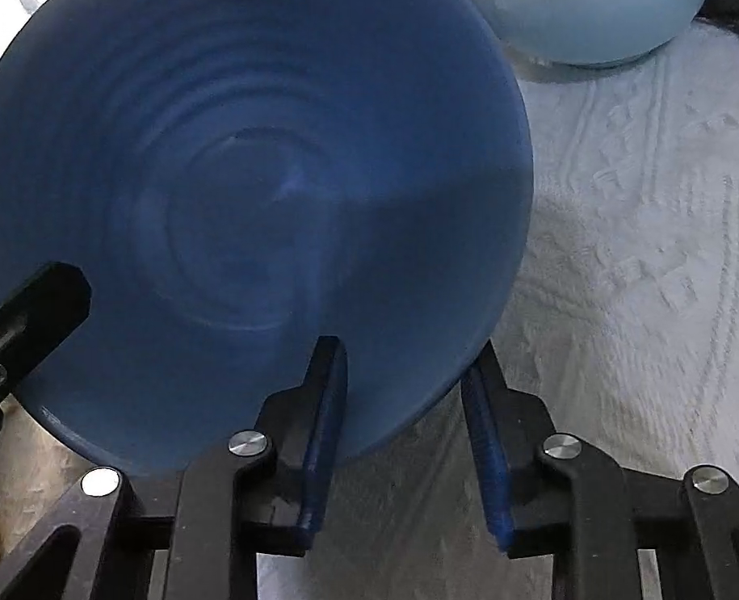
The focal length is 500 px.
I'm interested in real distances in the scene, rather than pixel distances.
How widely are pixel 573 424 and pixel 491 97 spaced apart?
0.092m

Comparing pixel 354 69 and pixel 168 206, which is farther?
pixel 168 206

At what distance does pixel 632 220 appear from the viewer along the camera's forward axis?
0.147 metres

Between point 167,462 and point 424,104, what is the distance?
124mm

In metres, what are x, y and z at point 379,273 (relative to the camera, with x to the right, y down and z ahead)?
(0.003, -0.009, 0.159)

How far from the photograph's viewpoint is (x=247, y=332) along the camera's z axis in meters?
0.175

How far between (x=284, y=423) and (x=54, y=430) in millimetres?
66

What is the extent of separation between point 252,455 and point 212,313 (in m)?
0.105

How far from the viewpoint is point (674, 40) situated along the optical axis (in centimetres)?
17.2

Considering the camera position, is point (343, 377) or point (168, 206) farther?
point (168, 206)

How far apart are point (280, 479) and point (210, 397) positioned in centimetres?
7.4

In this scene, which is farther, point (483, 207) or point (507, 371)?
point (507, 371)

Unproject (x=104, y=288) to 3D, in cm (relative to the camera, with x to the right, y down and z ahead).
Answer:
(-9.3, -0.1, 15.8)

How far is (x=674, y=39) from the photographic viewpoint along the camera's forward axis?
17.2 cm

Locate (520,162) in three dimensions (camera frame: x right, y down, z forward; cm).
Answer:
(3.7, -3.3, 11.5)

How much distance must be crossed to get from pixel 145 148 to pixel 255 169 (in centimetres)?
4.5

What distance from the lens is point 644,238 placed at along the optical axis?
5.57 inches

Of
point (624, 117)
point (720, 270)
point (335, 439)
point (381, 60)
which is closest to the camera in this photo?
point (335, 439)

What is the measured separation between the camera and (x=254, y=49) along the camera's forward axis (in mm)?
159

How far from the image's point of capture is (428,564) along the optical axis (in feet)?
0.417

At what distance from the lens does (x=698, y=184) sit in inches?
5.45

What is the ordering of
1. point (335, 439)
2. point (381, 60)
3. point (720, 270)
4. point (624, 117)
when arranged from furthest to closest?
point (624, 117), point (381, 60), point (720, 270), point (335, 439)

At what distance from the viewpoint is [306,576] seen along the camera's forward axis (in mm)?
142
